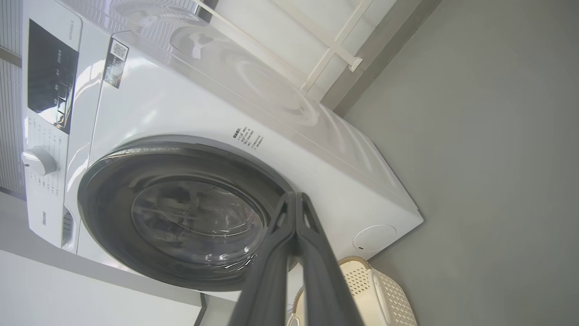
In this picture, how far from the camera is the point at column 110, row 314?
58.0 inches
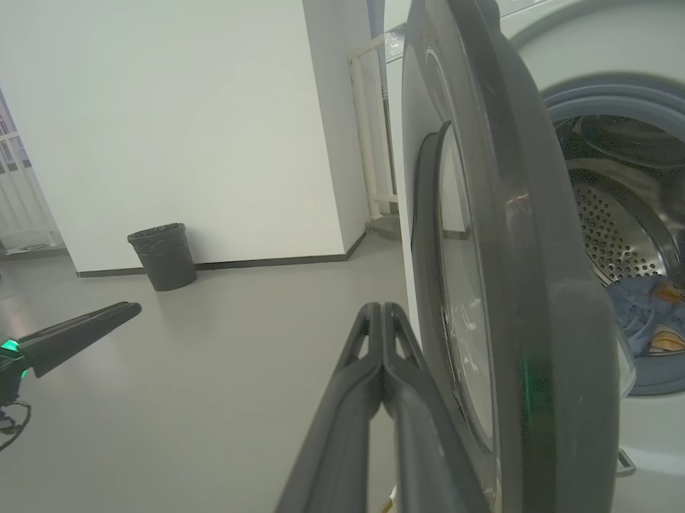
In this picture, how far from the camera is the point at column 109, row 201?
78.5 inches
